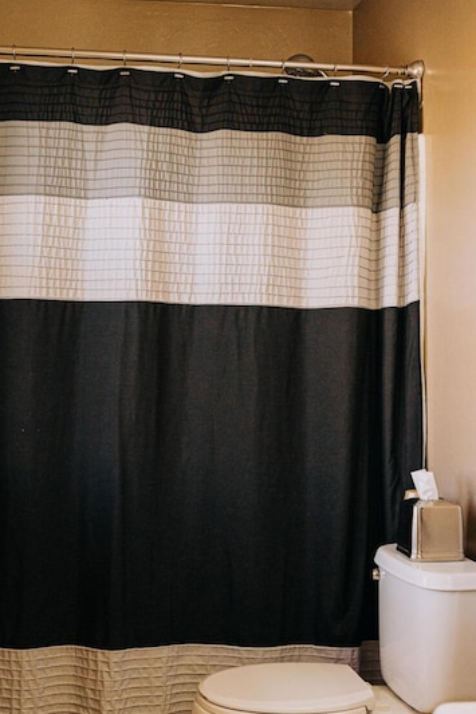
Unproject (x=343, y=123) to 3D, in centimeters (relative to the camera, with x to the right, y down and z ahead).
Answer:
(31, -69, 299)

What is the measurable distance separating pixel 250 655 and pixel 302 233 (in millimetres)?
1248

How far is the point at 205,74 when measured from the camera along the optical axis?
9.63 feet

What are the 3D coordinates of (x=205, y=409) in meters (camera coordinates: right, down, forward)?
(-0.09, 0.15, 2.90)

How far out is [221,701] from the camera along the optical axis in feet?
7.93

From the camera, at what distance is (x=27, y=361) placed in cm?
280

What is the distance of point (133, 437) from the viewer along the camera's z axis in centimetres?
284

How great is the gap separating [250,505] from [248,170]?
0.98 meters

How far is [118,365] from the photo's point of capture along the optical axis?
2.83 metres

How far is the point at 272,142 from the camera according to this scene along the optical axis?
295cm

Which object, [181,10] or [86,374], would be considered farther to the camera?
[181,10]

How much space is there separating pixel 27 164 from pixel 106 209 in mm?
255

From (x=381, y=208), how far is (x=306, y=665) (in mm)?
1333

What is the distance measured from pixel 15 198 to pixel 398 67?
4.05 feet

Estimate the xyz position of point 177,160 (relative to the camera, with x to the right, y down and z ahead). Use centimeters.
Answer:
(-18, -57, 290)

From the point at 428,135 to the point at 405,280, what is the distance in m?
0.42

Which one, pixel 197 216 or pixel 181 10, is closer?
pixel 197 216

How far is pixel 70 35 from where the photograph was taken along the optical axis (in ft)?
11.0

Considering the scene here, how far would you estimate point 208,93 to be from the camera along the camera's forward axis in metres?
2.93

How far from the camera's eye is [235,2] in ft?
11.3
